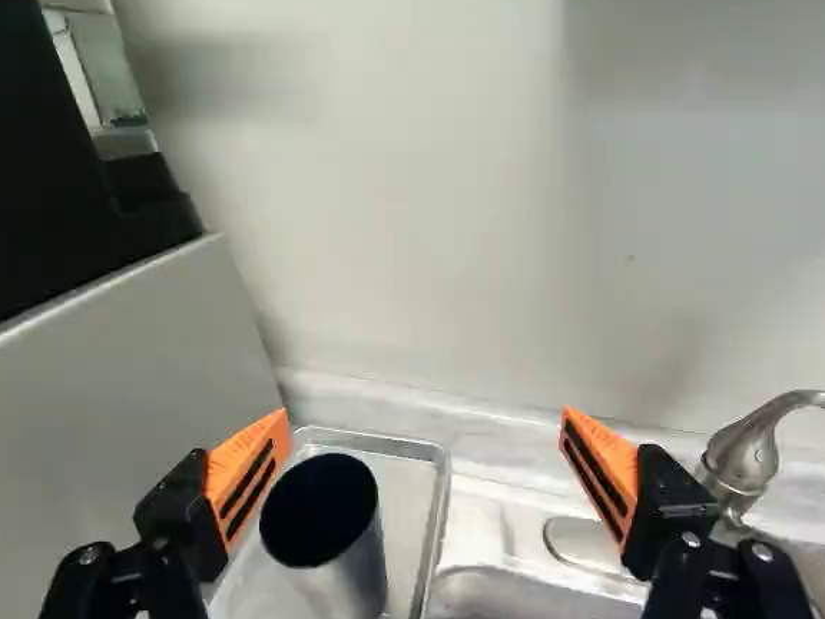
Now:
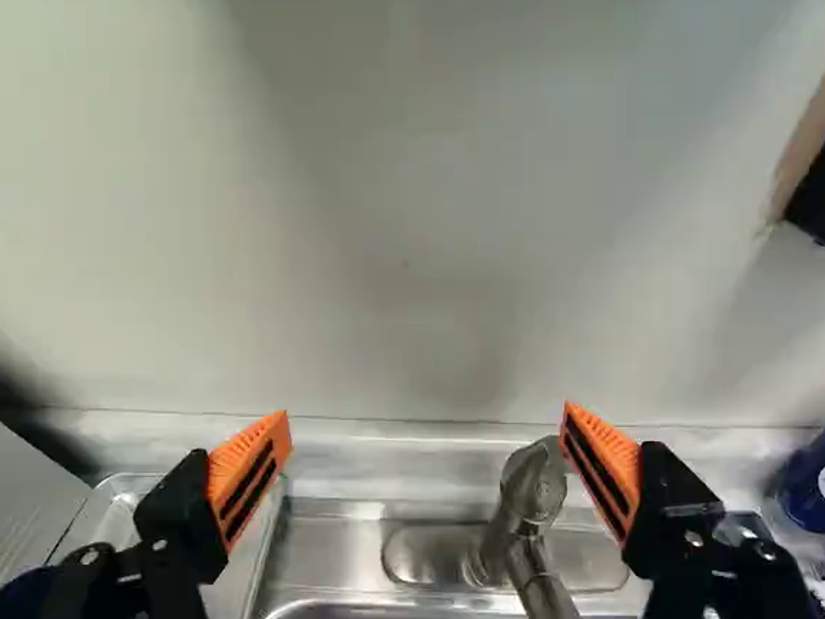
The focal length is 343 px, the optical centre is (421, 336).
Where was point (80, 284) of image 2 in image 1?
[359, 258]
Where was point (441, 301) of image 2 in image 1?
[650, 294]
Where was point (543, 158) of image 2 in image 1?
[775, 178]
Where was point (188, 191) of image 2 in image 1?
[481, 191]
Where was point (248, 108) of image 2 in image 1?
[556, 134]
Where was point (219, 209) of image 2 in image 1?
[498, 206]
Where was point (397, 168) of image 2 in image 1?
[652, 180]
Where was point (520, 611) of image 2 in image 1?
hidden
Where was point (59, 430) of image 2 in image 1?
[281, 382]
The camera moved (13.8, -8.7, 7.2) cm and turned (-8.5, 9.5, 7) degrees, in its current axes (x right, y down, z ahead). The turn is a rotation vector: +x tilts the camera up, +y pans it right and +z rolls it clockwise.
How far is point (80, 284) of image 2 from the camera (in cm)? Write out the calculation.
In image 1: (359, 258)
Lens distortion: small
With the camera's turn undone = (359, 258) rotated by (8.5, -9.5, -7) degrees = (280, 210)
Shift in x = 280 − 80 = 200 px
Pixels from centre = 280 − 421 = -141 px
Depth = (focal length × move right − pixels from centre × move ahead) ÷ shift = (343 × 13.8 − (-141) × 7.2) ÷ 200 = (4733.4 − (-1015.2)) ÷ 200 = 5748.6 ÷ 200 = 28.7 cm
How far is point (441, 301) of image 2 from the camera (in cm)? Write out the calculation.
In image 1: (650, 294)
Lens distortion: small
With the camera's turn undone = (650, 294) rotated by (8.5, -9.5, -7) degrees = (572, 224)
Shift in x = 572 − 441 = 131 px
Pixels from centre = 572 − 421 = 151 px
Depth = (focal length × move right − pixels from centre × move ahead) ÷ shift = (343 × 13.8 − 151 × 7.2) ÷ 131 = (4733.4 − 1087.2) ÷ 131 = 3646.2 ÷ 131 = 27.8 cm
